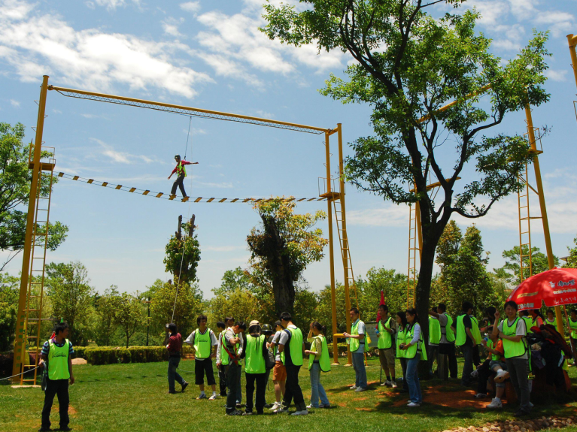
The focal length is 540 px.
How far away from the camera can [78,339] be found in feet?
115

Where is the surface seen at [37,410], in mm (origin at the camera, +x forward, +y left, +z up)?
(10224, 4833, -3746)

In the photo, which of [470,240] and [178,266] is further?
[178,266]

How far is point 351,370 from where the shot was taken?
1611 centimetres

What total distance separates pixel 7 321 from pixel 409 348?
2779 centimetres

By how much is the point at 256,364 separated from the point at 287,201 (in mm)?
18740

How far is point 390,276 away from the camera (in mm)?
39455

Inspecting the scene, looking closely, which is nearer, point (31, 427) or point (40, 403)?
point (31, 427)

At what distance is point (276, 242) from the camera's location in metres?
28.3

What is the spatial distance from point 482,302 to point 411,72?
17445mm

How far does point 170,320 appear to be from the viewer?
30.4 meters

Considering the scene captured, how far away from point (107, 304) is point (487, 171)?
25.1 metres

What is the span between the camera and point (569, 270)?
1070cm

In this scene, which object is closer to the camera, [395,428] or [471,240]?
[395,428]

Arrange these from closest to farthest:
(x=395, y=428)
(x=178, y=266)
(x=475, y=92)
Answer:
(x=395, y=428) < (x=475, y=92) < (x=178, y=266)

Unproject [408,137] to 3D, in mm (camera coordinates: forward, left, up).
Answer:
(12604, -2806, 1844)

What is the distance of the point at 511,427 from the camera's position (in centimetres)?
797

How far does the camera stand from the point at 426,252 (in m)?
12.4

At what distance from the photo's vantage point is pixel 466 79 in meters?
12.2

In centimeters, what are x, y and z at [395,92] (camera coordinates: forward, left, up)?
(1280, -253, 295)

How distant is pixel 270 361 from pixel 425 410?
2.80m

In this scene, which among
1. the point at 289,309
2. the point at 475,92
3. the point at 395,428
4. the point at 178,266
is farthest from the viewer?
the point at 178,266

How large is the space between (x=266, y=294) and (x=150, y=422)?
20.8 meters
